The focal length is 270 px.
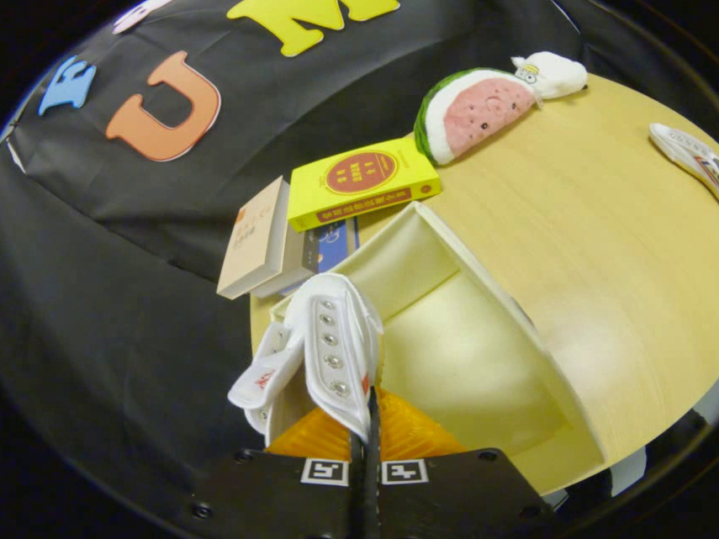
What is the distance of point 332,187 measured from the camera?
0.45 metres

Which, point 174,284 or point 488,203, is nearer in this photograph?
point 488,203

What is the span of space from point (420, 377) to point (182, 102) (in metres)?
0.83

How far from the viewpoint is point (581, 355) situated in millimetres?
200

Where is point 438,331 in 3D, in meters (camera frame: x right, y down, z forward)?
(0.094, 0.086, 0.307)

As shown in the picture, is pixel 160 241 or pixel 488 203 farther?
pixel 160 241

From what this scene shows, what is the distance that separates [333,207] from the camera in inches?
17.18

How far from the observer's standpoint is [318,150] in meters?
0.65

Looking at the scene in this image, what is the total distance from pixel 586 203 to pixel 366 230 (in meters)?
0.37

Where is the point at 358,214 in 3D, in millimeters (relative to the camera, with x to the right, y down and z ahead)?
(-2, -109, 456)

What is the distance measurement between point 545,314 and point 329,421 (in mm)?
267

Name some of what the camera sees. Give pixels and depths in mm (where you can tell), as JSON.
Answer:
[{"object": "white shoe", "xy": [320, 356]}, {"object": "blue book", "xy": [332, 243], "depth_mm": 476}, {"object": "small white plush", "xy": [551, 73]}, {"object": "open cream storage box", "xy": [476, 356], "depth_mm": 269}, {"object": "round wooden table", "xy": [626, 237]}, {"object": "watermelon-slice plush", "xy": [470, 111], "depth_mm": 358}]

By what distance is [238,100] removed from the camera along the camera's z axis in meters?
0.48

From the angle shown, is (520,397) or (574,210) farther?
(574,210)

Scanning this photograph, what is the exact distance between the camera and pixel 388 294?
12.10 inches

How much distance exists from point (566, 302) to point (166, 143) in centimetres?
90.2

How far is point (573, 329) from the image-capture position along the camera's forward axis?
0.721ft

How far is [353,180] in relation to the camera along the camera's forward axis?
17.57 inches
